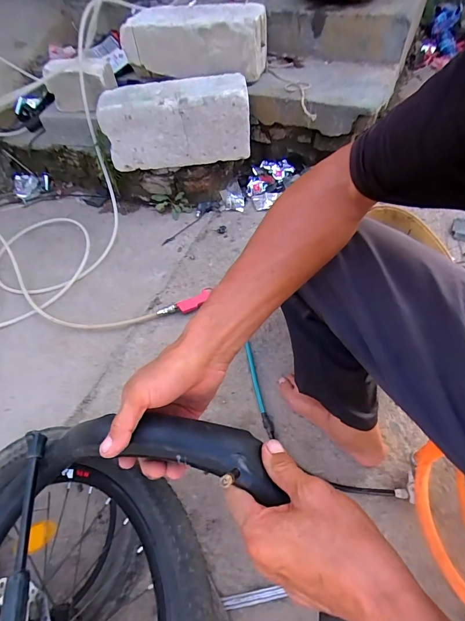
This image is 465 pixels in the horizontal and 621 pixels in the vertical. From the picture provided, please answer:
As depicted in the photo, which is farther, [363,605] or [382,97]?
[382,97]

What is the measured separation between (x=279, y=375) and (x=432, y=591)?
0.444m

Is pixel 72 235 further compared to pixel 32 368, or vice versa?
pixel 72 235

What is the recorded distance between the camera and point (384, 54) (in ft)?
3.420

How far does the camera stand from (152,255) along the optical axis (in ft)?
3.476

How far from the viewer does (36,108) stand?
1.249m

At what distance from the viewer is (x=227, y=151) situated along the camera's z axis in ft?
3.445

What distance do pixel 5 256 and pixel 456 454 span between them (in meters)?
1.228

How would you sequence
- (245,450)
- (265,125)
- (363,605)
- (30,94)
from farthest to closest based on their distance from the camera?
(30,94)
(265,125)
(245,450)
(363,605)

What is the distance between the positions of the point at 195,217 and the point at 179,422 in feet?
2.917

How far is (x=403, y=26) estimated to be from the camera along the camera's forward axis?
1.018 metres

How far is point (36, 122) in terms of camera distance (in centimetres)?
127.7

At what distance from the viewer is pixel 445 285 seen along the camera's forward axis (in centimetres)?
40.6

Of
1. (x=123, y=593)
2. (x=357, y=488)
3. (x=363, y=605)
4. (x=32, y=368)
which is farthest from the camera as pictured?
(x=32, y=368)

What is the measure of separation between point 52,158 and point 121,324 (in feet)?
2.451

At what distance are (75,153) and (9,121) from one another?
299 mm

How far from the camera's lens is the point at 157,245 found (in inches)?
42.31

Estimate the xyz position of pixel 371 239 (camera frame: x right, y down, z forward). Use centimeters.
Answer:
(16.7, -8.4, 41.1)

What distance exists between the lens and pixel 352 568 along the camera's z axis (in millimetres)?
212

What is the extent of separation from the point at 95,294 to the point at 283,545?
0.885m

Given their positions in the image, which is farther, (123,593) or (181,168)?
(181,168)

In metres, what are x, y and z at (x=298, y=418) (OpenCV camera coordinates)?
(0.141, 0.232, 0.737)

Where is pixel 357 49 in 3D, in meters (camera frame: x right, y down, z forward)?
(0.394, -0.822, 1.084)
